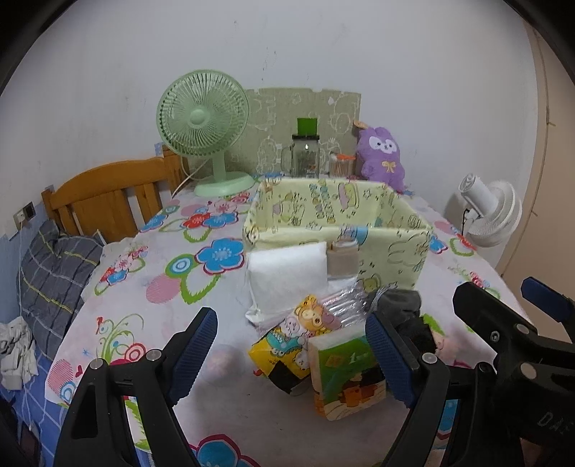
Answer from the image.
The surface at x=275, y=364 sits 15 centimetres from the camera.
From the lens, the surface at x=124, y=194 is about 67 centimetres away.
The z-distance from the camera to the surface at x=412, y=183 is 71 centimetres.
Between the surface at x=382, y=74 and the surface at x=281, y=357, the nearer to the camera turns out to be the surface at x=281, y=357.
